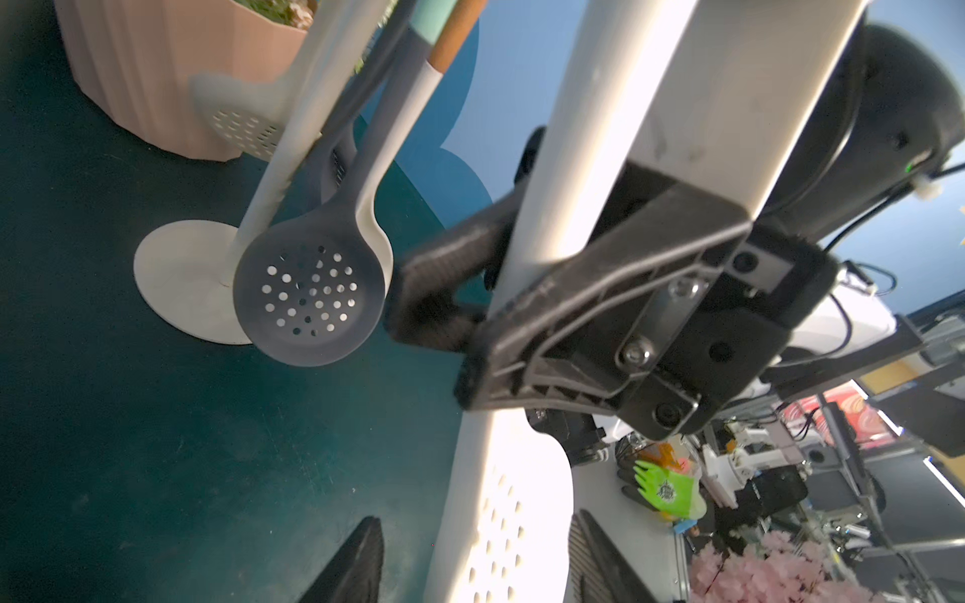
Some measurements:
claw tip to the handle at pixel (464,26) distance (inches): 8
the flower pot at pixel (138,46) horizontal offset from tool tip (inches; count right as positive): -11
the flower pot distance from viewpoint (inches): 11
the flower pot vertical offset from gripper line, gripper frame (inches; count up as positive): 6
